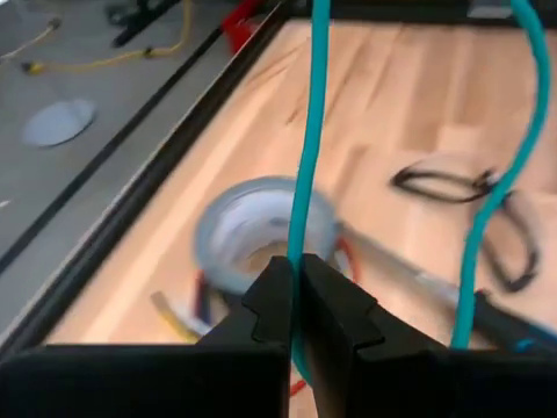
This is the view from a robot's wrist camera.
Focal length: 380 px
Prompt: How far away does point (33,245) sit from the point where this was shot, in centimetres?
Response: 147.7 cm

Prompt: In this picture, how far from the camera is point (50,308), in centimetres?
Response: 32.6 cm

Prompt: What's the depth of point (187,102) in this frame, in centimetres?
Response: 199.1 cm

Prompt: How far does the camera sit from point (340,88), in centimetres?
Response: 50.6 cm

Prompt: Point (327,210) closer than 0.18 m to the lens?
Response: No

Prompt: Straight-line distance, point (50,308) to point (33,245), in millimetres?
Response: 1406 mm

